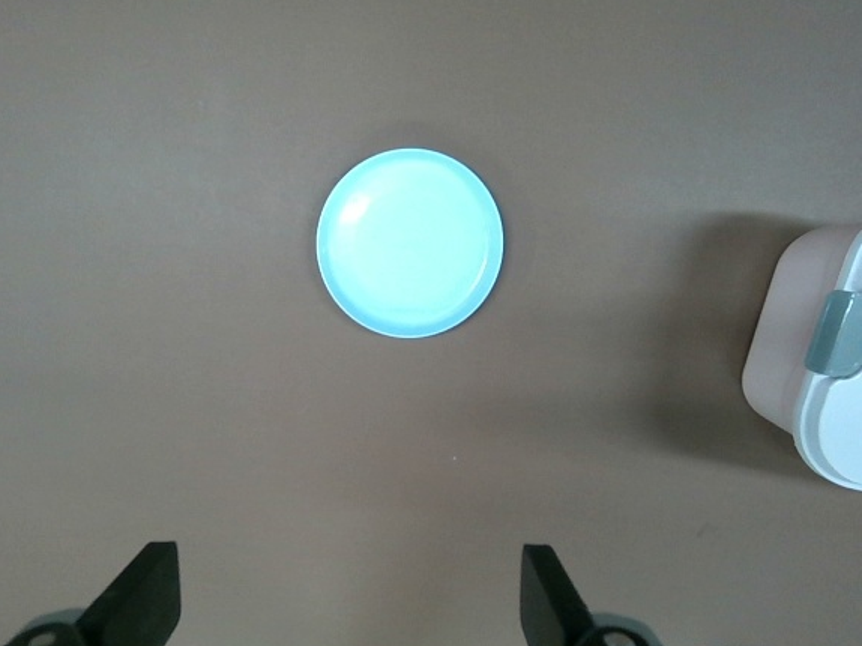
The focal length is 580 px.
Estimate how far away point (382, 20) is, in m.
0.56
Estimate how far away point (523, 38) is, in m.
0.55
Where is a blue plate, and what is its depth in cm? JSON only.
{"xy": [409, 226], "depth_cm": 58.3}
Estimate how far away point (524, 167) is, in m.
0.57
